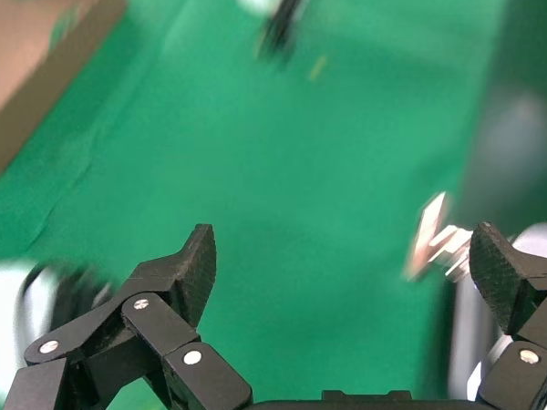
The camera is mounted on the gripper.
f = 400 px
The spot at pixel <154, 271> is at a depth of 5.0 inches.
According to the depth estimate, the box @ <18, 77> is 14.4 inches from the camera.
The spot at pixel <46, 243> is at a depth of 13.1 inches.
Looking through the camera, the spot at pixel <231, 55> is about 14.9 inches away.
